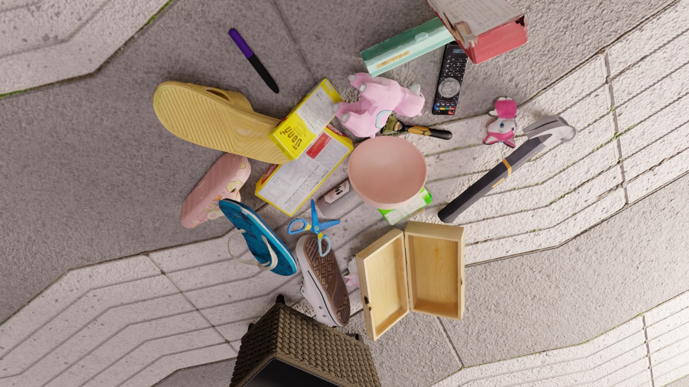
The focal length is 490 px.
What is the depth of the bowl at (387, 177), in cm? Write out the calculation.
Edges: (347, 170), (427, 170)
Actual size across the line of sight ≈ 15.3 cm
Size in pixels = 427 - 347 = 80 px
Distance = focal length · actual size / size in pixels = 490 · 15.3 / 80 = 93.7 cm
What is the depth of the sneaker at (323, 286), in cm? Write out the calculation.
Edges: (304, 234), (338, 326)
Actual size across the line of sight ≈ 22.1 cm
Size in pixels = √((338 - 304)² + (326 - 234)²) = 98 px
Distance = focal length · actual size / size in pixels = 490 · 22.1 / 98 = 110.5 cm
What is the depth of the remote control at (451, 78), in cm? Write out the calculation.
Edges: (456, 41), (441, 114)
Actual size across the line of sight ≈ 13.7 cm
Size in pixels = √((456 - 441)² + (114 - 41)²) = 75 px
Distance = focal length · actual size / size in pixels = 490 · 13.7 / 75 = 89.5 cm
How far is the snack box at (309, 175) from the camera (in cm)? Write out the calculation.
Edges: (337, 129), (270, 204)
Actual size across the line of sight ≈ 19.6 cm
Size in pixels = √((337 - 270)² + (204 - 129)²) = 101 px
Distance = focal length · actual size / size in pixels = 490 · 19.6 / 101 = 95.1 cm
